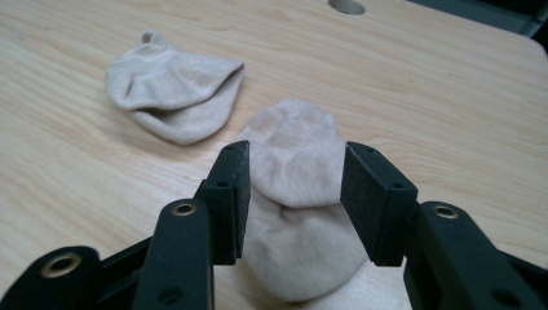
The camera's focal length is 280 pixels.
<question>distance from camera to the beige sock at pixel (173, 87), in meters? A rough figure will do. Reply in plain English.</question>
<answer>Relative to the camera, the beige sock at pixel (173, 87) sits at a depth of 0.18 meters.</answer>
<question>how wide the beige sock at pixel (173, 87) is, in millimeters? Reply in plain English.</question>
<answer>A grasp on the beige sock at pixel (173, 87) requires a jaw opening of about 81 millimeters.</answer>
